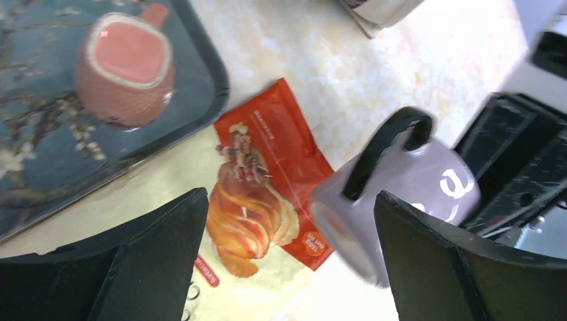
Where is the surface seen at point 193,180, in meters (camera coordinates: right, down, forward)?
(-0.083, 0.018, 0.254)

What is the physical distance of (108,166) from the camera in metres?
0.235

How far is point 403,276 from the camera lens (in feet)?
0.364

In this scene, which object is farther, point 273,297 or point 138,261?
point 273,297

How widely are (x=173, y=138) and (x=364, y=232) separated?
0.596ft

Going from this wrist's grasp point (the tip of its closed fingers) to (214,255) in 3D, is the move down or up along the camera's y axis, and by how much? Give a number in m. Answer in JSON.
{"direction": "down", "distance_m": 0.064}

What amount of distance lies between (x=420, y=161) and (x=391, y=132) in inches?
1.48

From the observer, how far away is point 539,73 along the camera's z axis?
175 millimetres

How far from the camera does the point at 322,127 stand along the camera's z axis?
1.167 feet

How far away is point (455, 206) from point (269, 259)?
0.569 feet

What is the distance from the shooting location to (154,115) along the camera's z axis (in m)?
0.227

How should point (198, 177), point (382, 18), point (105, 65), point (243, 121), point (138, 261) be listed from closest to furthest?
point (138, 261), point (105, 65), point (198, 177), point (243, 121), point (382, 18)

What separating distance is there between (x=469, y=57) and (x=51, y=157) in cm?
64.3

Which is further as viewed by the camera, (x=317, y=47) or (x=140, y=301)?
(x=317, y=47)

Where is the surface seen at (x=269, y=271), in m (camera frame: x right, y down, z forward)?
(-0.018, 0.107, 0.276)

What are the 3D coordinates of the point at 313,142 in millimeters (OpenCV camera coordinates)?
(30, -20, 334)

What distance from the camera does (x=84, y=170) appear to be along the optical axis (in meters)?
0.228

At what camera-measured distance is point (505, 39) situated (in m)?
0.617

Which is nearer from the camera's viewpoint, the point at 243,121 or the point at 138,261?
the point at 138,261

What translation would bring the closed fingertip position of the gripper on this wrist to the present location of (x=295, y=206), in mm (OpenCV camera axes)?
(8, 31, 164)

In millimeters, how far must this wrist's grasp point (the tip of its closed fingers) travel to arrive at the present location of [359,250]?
65

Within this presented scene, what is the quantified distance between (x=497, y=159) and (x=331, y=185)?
0.354 feet

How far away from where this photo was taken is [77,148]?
22.6 centimetres

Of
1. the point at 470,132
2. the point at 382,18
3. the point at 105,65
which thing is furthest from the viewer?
the point at 382,18

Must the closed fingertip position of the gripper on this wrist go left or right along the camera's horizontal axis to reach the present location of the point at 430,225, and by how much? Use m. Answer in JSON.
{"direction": "right", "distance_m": 0.048}

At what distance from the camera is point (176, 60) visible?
26.8cm

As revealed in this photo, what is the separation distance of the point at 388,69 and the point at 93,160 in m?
0.382
